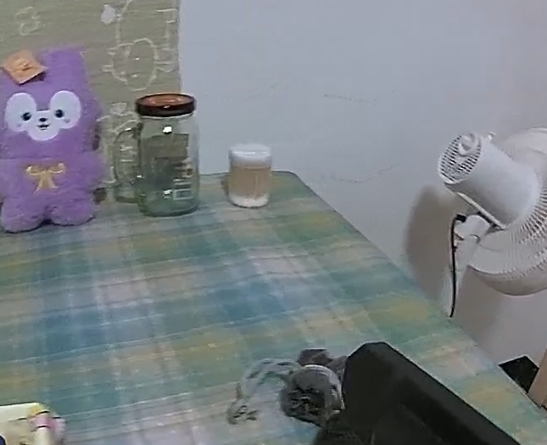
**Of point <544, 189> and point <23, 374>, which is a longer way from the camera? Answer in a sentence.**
My answer is point <544, 189>.

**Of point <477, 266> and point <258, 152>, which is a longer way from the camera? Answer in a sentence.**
My answer is point <477, 266>.

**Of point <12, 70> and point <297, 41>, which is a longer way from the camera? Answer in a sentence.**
My answer is point <297, 41>.

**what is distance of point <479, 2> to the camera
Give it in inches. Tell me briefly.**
Approximately 33 inches.

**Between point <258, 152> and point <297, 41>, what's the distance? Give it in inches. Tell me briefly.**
Straight line: 8 inches.

